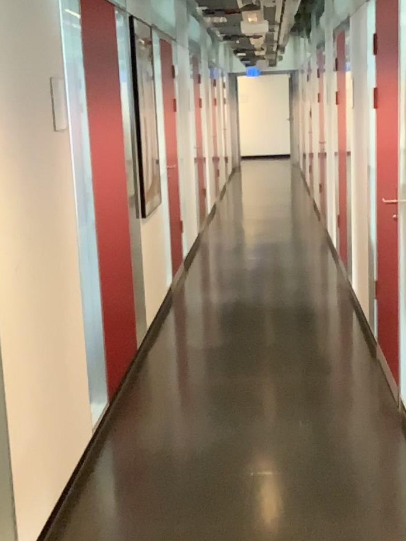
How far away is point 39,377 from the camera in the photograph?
3.54 meters

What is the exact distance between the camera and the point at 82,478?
161 inches

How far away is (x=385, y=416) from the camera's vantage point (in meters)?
4.64

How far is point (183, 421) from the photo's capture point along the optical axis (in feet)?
15.9

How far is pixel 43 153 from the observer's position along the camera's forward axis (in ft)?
12.3

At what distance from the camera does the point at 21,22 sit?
346 centimetres

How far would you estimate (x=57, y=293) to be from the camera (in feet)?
12.6
